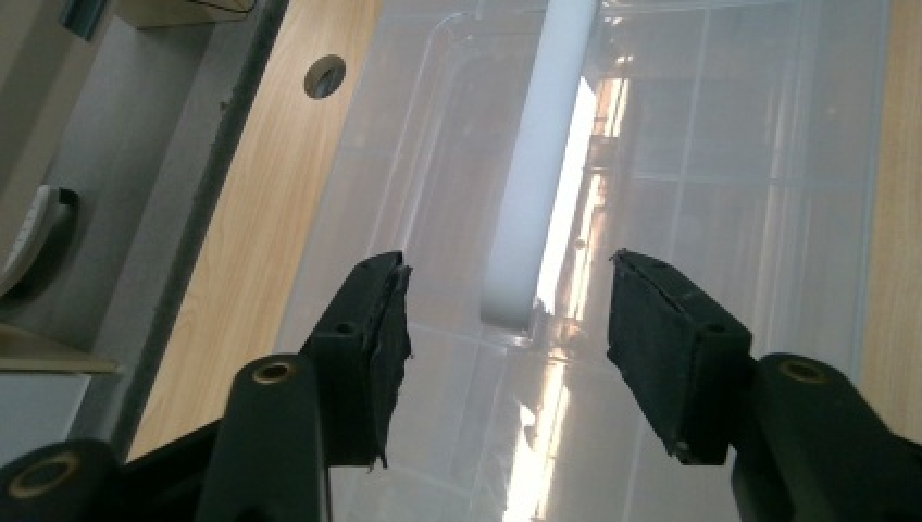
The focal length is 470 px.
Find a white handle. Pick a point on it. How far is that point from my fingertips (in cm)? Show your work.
Where the fingertips would meet: at (502, 291), depth ≈ 11.4 cm
White handle: at (533, 205), depth ≈ 10.9 cm
Ahead = object depth − fingertip depth = 10.9 − 11.4 = -0.5 cm
Right of the fingertips ≈ 0.7 cm
Down from the fingertips ≈ -2.0 cm
Total distance = √(ahead² + right² + down²) = √((-0.5)² + 0.7² + (-2.0)²) = 2.2 cm
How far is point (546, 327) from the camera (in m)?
0.323
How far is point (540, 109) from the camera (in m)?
0.115
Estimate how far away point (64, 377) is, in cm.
118.9
